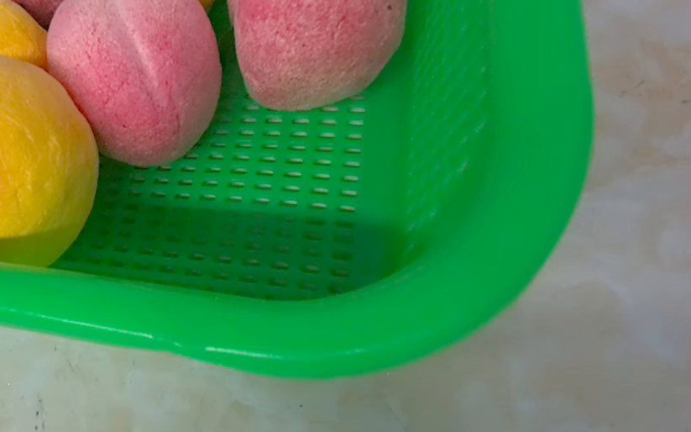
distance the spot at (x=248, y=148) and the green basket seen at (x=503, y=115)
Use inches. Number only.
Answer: 5.2
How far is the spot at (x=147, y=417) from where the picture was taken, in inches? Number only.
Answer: 8.2
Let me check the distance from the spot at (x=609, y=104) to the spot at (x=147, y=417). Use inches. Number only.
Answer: 8.5
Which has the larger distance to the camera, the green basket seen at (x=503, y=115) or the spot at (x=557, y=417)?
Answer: spot at (x=557, y=417)
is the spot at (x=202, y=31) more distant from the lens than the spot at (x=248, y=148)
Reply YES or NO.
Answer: NO.
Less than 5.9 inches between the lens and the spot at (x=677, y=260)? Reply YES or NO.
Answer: NO.
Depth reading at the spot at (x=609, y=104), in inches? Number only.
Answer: 10.6
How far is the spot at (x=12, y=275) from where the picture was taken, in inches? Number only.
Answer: 5.4
